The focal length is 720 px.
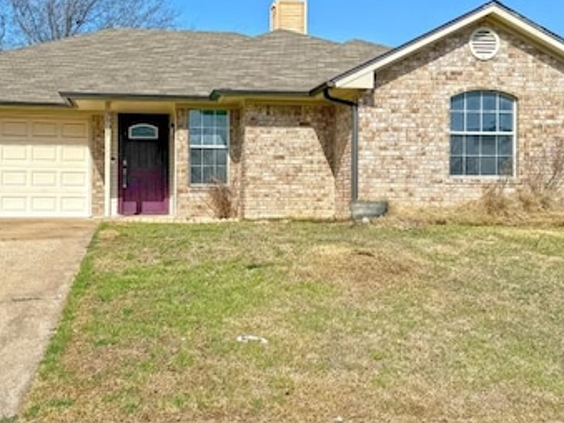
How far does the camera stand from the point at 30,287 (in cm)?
751

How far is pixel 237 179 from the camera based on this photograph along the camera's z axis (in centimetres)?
1547

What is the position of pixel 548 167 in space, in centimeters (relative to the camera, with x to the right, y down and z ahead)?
(526, -89, 1460)

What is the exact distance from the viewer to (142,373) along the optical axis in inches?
193

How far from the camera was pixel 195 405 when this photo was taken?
448cm

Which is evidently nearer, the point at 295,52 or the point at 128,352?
the point at 128,352

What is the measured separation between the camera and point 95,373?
16.1 ft

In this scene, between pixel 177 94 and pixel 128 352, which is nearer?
pixel 128 352

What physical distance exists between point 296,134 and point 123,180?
428 centimetres

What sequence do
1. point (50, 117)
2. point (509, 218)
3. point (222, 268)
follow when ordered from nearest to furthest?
point (222, 268) → point (509, 218) → point (50, 117)

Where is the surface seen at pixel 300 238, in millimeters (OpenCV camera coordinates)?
(254, 391, 10381)

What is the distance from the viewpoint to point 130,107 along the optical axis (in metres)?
15.8

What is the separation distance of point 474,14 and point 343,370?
34.9 feet

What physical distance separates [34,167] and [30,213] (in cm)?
105

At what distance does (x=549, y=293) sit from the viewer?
307 inches

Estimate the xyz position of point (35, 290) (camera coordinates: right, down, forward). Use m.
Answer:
(-2.58, 0.83, 7.37)

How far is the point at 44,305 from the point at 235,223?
20.6ft

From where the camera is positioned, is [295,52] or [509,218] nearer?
[509,218]

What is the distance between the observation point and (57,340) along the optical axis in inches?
221

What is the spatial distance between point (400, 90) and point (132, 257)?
24.1 feet

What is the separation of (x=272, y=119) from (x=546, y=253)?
687 centimetres

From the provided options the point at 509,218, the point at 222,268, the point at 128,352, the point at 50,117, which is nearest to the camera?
the point at 128,352

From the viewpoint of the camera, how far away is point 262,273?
26.0ft
